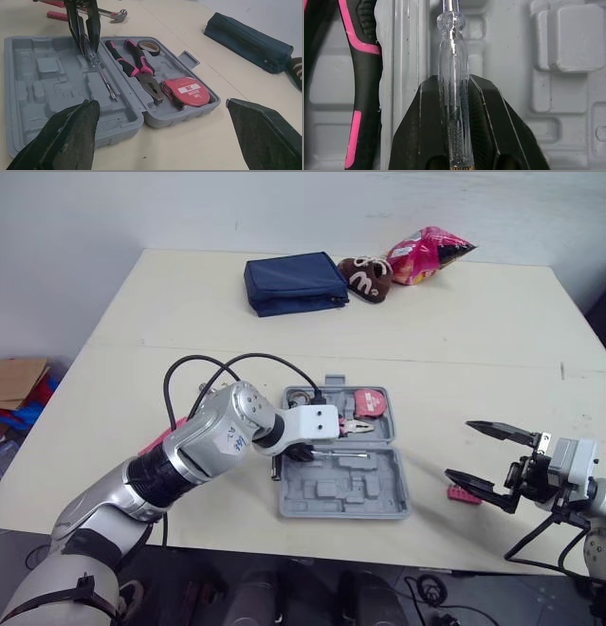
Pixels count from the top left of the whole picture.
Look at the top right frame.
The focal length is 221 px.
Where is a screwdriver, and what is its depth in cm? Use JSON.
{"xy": [449, 44], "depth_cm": 9.9}
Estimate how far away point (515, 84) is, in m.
0.114
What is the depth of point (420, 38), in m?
0.099
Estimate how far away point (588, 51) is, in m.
0.096
